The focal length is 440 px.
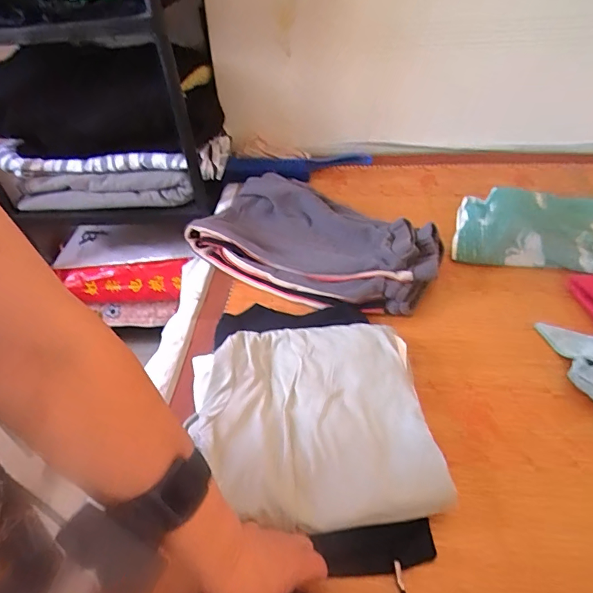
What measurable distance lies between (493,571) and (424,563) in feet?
0.222

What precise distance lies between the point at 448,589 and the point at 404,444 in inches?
5.44

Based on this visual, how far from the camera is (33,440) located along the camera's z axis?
281 millimetres

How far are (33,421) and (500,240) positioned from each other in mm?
707

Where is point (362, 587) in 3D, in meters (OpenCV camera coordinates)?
(0.065, 0.287, 0.432)

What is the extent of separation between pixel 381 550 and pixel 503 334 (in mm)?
353

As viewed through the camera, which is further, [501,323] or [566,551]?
[501,323]

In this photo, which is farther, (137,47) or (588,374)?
(137,47)

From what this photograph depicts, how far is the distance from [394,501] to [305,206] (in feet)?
1.761

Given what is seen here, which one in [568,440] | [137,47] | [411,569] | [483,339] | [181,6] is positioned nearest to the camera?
[411,569]

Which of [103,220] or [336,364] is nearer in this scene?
[336,364]

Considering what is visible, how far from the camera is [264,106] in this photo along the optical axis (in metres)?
1.288

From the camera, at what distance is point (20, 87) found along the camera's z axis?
3.089 feet

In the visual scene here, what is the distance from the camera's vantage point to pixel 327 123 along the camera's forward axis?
3.680ft

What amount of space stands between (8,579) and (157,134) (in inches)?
30.17

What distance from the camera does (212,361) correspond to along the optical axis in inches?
22.25

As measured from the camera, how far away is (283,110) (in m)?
1.219

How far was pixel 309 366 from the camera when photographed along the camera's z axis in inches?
22.21

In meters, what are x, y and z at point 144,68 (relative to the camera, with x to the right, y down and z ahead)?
(-0.282, -0.423, 0.814)

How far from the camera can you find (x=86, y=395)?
282mm

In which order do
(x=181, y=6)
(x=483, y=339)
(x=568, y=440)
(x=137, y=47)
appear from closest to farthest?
(x=568, y=440), (x=483, y=339), (x=137, y=47), (x=181, y=6)

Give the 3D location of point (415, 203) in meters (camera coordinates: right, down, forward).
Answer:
(0.240, -0.188, 0.888)

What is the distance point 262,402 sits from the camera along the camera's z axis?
0.527 meters
